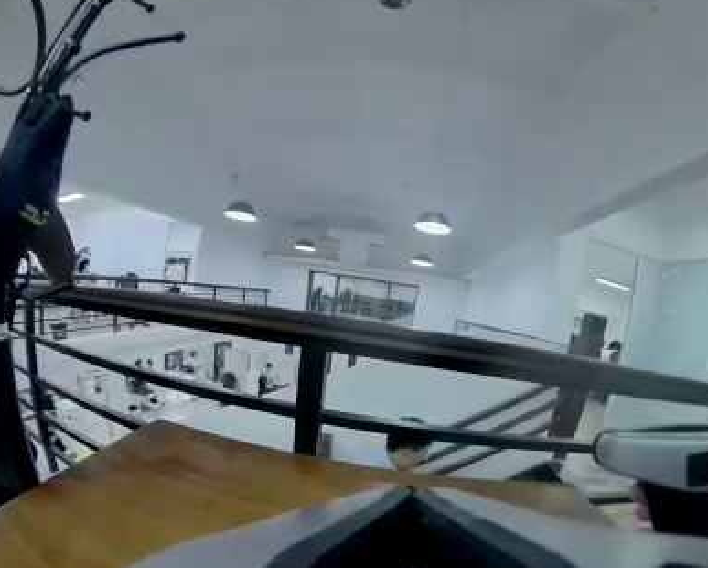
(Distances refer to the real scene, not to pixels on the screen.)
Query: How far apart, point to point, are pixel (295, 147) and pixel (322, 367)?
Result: 4.62 meters.
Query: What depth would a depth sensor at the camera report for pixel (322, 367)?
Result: 0.60 meters.
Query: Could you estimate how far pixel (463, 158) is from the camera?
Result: 3.83 meters.
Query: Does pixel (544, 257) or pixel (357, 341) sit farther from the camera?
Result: Pixel (544, 257).
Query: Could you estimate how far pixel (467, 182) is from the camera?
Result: 4.32 meters.
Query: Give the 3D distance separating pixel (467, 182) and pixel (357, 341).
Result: 4.55 meters.
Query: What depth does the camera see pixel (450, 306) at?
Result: 5.91 meters.
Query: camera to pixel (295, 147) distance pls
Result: 4.46 meters.
